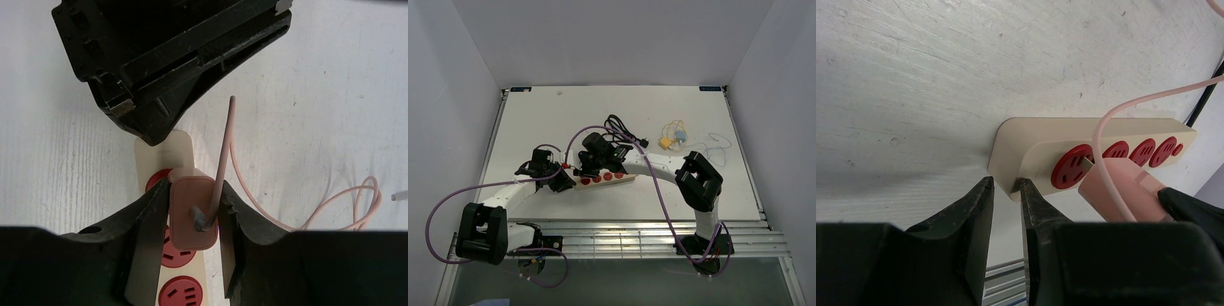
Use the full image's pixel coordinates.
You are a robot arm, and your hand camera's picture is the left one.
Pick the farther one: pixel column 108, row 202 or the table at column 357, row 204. table at column 357, row 204
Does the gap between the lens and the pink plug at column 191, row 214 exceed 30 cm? no
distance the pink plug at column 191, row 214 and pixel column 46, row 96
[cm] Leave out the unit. 15.9
